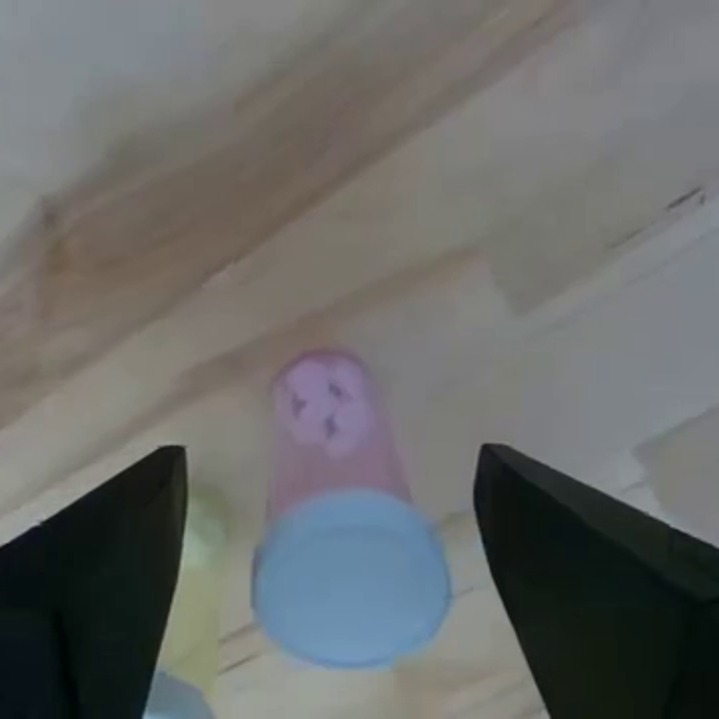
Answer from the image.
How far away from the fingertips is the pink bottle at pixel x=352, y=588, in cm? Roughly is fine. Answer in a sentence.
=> The straight-line distance between the gripper tips and the pink bottle at pixel x=352, y=588 is 3 cm.
